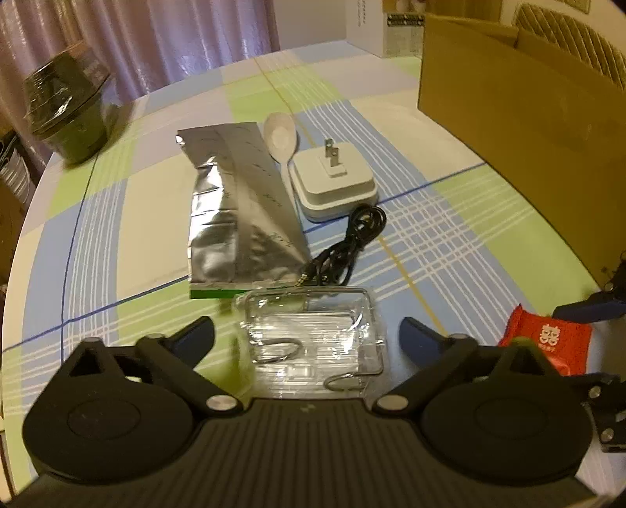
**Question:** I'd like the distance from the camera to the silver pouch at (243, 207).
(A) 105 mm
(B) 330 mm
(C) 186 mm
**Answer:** (C) 186 mm

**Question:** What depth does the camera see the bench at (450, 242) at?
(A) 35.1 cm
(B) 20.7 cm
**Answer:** (B) 20.7 cm

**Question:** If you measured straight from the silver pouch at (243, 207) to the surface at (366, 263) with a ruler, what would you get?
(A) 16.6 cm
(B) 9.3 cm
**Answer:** (B) 9.3 cm

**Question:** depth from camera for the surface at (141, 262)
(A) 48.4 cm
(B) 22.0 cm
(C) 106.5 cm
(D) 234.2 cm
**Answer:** (B) 22.0 cm

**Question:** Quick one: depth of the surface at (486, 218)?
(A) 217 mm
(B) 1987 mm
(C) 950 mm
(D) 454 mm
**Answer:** (A) 217 mm

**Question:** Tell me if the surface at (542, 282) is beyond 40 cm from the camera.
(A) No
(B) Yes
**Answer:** (A) No

